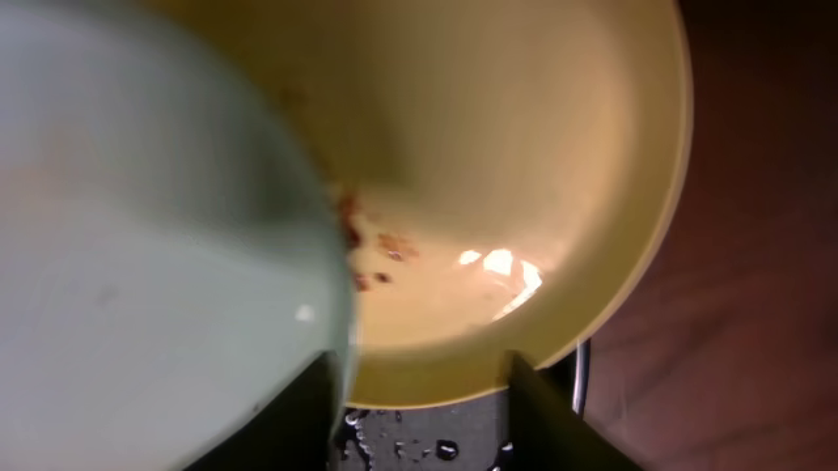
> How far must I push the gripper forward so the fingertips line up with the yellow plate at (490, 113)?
7.4 centimeters.
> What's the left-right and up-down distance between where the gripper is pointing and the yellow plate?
Right by 2.5 centimeters; up by 4.9 centimeters.
